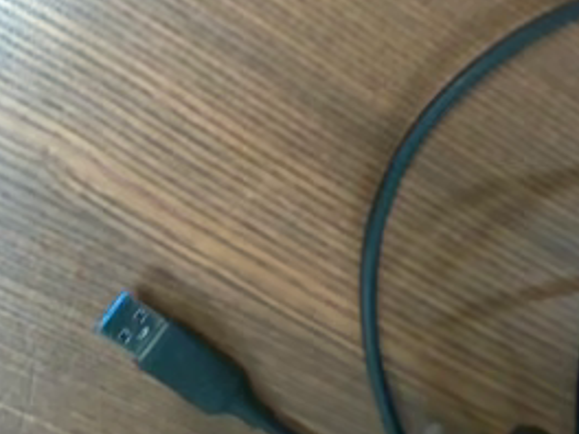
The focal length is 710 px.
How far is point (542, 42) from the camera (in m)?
0.174
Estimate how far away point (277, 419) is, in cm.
18.3
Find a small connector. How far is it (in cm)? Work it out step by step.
Location: (172, 353)
Edge pixels: (108, 311), (253, 410)
Apparent size = √((253 - 108)² + (410 - 311)²) = 176 px
True size ≈ 4.5 cm
Distance = focal length · true size / apparent size = 710 · 4.5 / 176 = 18.2 cm
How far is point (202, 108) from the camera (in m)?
0.173
